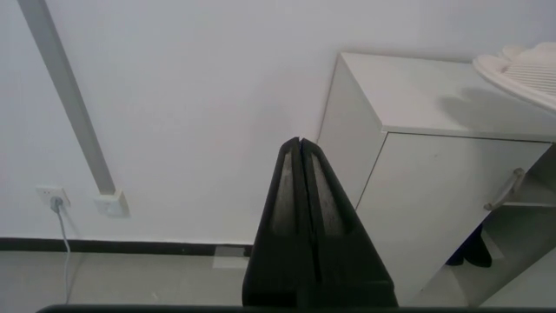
The spot at (168, 264) sits 36.7 inches from the camera.
Measured point to point, the spot at (542, 249) and the spot at (508, 36) are 17.8 inches apart.
Straight-line distance, the spot at (502, 118) to the spot at (112, 243): 40.9 inches.
The estimated distance from the spot at (168, 264) to the spot at (432, 50) is 37.3 inches.
